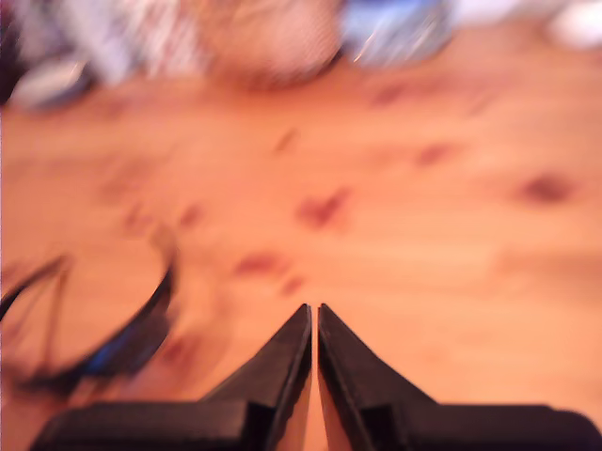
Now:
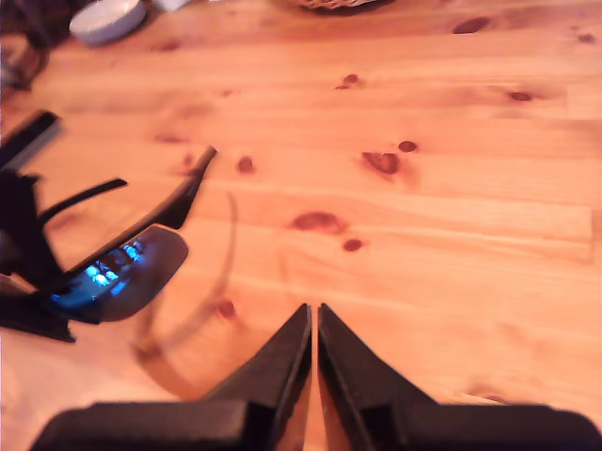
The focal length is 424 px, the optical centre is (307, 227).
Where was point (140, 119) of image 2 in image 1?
[83, 180]
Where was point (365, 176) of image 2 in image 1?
[301, 224]
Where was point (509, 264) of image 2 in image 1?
[428, 294]
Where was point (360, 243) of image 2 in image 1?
[299, 284]
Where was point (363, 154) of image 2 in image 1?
[299, 205]
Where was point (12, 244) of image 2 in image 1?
moved
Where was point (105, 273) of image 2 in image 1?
moved
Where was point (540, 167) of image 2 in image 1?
[449, 211]
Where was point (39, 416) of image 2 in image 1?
out of view
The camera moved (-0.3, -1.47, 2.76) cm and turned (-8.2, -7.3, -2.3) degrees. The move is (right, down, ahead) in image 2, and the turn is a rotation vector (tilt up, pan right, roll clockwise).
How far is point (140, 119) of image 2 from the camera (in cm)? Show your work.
Match in image 1: (83, 180)
Lens distortion: small
Corrected for the turn = (83, 180) rotated by (8.2, 7.3, 2.3) degrees = (146, 114)
Shift in x = 146 − 140 = 6 px, too small to triangulate
Depth ≈ 50.7 cm
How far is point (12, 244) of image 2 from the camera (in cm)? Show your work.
Match in image 1: it moved, so can't triangulate
Depth ≈ 21.0 cm
